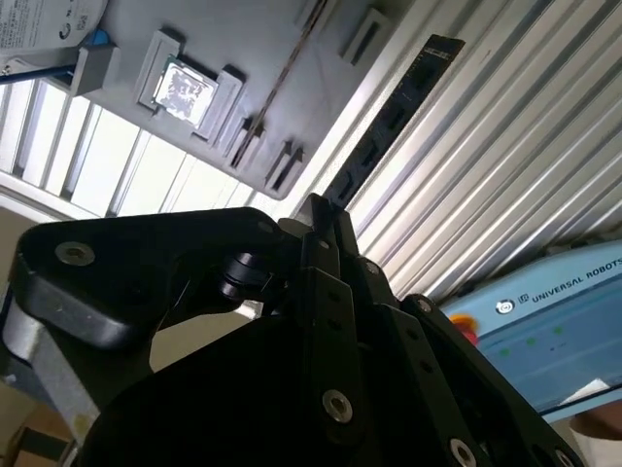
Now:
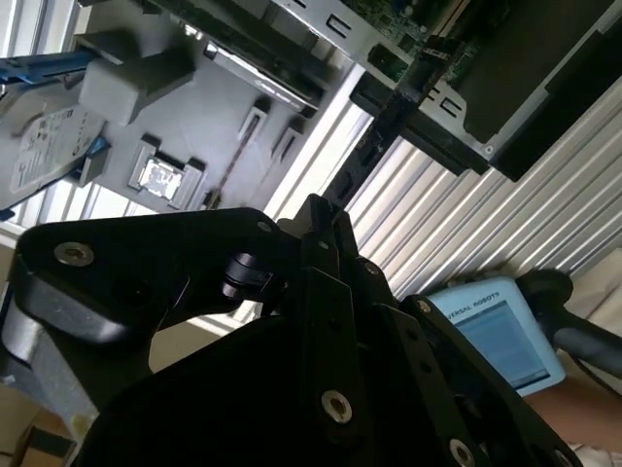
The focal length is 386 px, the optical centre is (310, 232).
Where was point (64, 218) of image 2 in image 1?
[52, 156]
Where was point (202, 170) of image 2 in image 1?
[242, 82]
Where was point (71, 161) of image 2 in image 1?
[58, 47]
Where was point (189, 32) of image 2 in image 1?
out of view
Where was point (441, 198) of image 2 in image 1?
[556, 131]
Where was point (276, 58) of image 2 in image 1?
out of view
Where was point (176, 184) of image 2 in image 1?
[206, 101]
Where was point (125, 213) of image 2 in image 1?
[134, 150]
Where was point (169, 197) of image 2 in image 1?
[195, 120]
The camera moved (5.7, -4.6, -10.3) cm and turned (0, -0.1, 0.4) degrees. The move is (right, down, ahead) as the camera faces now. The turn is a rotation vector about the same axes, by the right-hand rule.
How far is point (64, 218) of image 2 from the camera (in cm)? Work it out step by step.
In image 1: (52, 156)
Lens distortion: small
With the camera's turn undone = (52, 156) rotated by (0, 0.1, -0.4) degrees = (52, 158)
Disparity in y = 158 - 218 = -60 px
Pixels from centre = 158 - 232 = -74 px
Depth = (focal length × move down - pixels from centre × move ahead) / disparity = (386 × (-4.6) - (-74) × (-10.3)) / (-60) = (-1775.6 - 762.2) / (-60) = -2537.8 / (-60) = 42.3 cm
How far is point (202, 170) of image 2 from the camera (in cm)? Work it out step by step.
In image 1: (242, 82)
Lens distortion: small
With the camera's turn undone = (242, 82) rotated by (0, 0.1, -0.4) degrees = (242, 83)
Disparity in y = 83 - 170 = -87 px
Pixels from centre = 83 - 232 = -149 px
Depth = (focal length × move down - pixels from centre × move ahead) / disparity = (386 × (-4.6) - (-149) × (-10.3)) / (-87) = (-1775.6 - 1534.7) / (-87) = -3310.3 / (-87) = 38.0 cm
